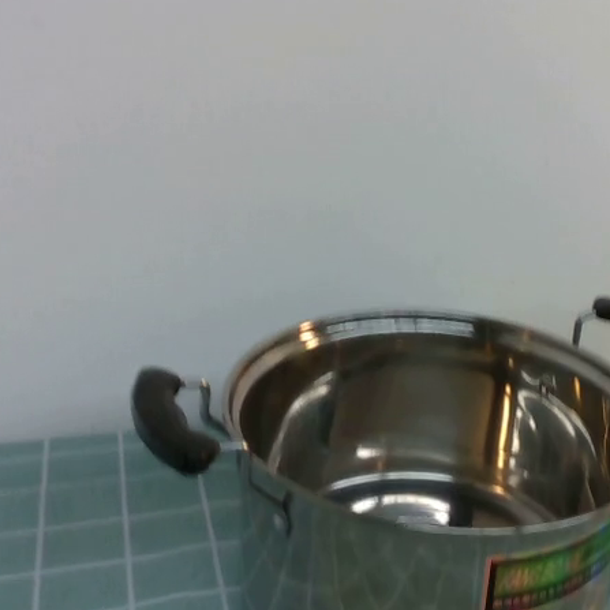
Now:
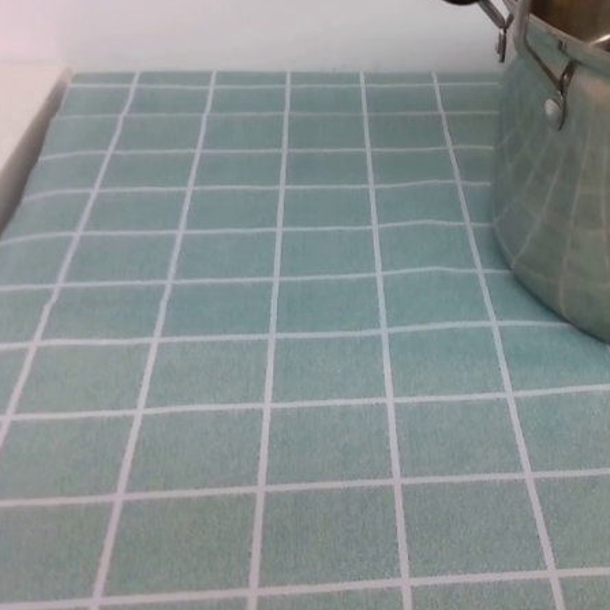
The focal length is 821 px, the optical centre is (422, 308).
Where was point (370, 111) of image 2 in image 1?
[128, 473]
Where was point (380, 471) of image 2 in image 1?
out of view
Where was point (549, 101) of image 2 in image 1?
[276, 515]
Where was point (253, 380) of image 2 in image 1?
out of view
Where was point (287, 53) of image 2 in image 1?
[44, 419]
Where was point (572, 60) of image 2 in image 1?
[289, 491]
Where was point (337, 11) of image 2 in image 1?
[94, 380]
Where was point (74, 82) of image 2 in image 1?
out of view
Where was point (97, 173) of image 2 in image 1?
out of view
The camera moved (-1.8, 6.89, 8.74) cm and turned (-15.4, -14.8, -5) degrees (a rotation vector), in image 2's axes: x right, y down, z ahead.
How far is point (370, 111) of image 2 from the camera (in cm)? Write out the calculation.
In image 1: (128, 473)
Lens distortion: small
With the camera's turn undone = (128, 473) rotated by (15.4, 14.8, 5) degrees = (352, 231)
Parallax in y = 231 - 111 = 120 px
Pixels from centre = 231 - 308 = -77 px
Depth = (focal length * move down - pixels from centre * move ahead) / parallax = (821 * 6.89 - (-77) * 8.74) / 120 = (5656.69 - (-672.98)) / 120 = 6329.67 / 120 = 52.7 cm
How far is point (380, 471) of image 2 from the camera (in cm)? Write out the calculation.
In image 1: out of view, so can't triangulate
Depth by eye ≈ 31.5 cm
